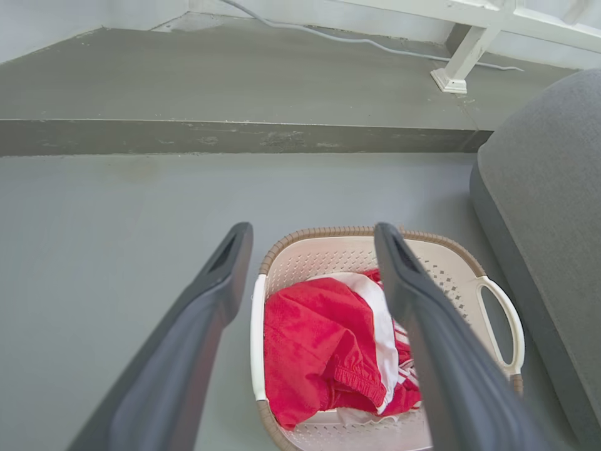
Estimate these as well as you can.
1. The surface at (x=183, y=72) is how far from the surface at (x=506, y=187)? Answer in a sentence.
Taking depth into account, the surface at (x=506, y=187) and the surface at (x=183, y=72) are 578 mm apart.
2. Between the surface at (x=101, y=357) and the surface at (x=179, y=25), which is further from where the shot was taken? Answer in a sentence.
Comparing how far the surface at (x=179, y=25) and the surface at (x=101, y=357) are from the camera, the farther is the surface at (x=179, y=25).
3. What's the distance to the surface at (x=25, y=71) from the camera position? Answer in a sentence.
The surface at (x=25, y=71) has a depth from the camera of 455 mm.
4. Distance of the surface at (x=131, y=221) from the lens? Answer in a sentence.
The camera is separated from the surface at (x=131, y=221) by 455 mm.
